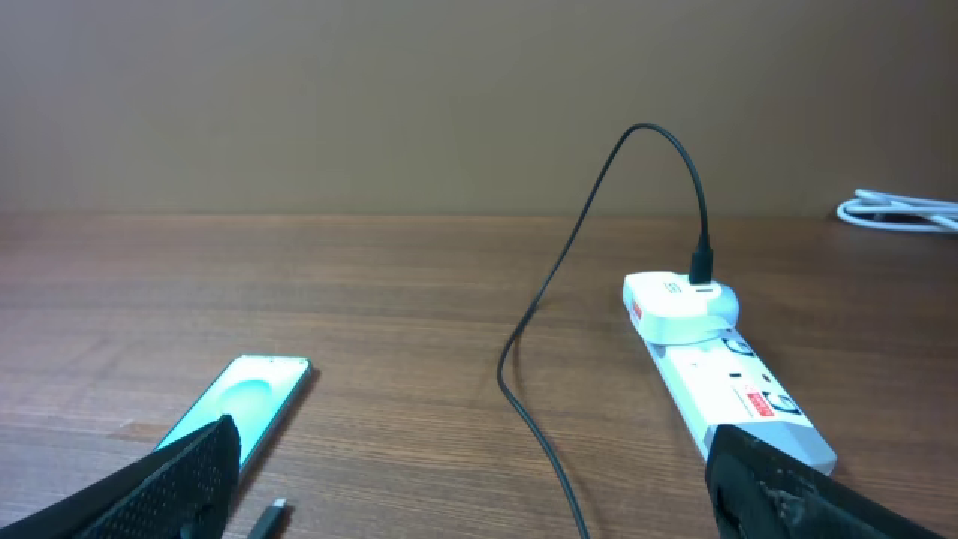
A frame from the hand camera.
1. Which way is the phone at pixel <255, 390> from the fingertips, left or right, and how far? Round it. Write numbers in words.
left: six inches
2. How far ahead of the fingertips is the phone at pixel <255, 390>, measured along the gripper's pointing direction? Round it. Write numbers in words.
eight inches
